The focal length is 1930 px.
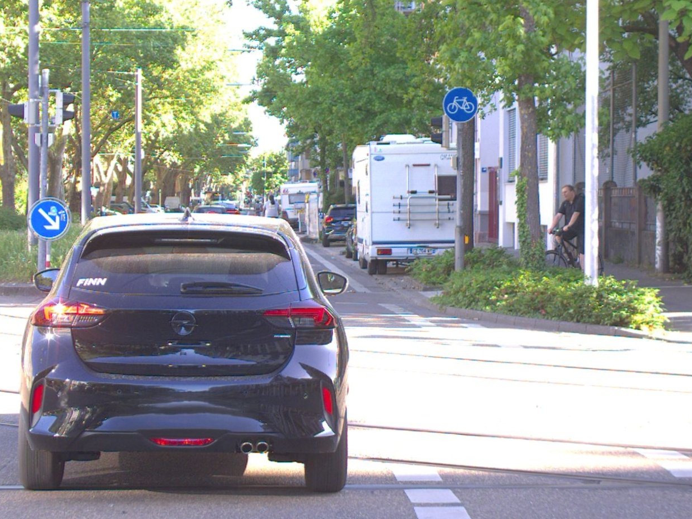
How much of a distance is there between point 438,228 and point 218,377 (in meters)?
31.6

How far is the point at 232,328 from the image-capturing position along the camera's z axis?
8992mm

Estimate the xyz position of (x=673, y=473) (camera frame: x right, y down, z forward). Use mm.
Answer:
(1855, 1203, 11006)

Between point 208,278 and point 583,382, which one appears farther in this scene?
point 583,382

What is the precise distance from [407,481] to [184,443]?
210 centimetres

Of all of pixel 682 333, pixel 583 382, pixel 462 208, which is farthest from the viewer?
pixel 462 208

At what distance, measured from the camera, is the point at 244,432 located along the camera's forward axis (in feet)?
29.5

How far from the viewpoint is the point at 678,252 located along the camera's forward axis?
3642 cm

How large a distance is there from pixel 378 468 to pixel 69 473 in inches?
97.8

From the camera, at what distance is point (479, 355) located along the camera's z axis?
61.6ft

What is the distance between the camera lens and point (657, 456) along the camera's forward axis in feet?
38.2

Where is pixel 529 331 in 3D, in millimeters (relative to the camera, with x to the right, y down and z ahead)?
(2158, 846, 22846)

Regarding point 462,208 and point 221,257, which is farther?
point 462,208

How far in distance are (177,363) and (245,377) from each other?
0.32m

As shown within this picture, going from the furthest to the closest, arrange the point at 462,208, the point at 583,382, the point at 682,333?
the point at 462,208
the point at 682,333
the point at 583,382

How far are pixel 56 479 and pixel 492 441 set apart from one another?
3.87 m

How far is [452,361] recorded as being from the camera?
18.0m

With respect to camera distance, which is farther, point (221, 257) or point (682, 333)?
point (682, 333)

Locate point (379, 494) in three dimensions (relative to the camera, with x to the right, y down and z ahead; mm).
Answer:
(176, 1231, 10195)

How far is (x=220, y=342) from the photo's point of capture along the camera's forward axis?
9.00 meters

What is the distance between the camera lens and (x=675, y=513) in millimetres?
9534

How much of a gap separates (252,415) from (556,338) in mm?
13201

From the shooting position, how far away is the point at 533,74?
1110 inches
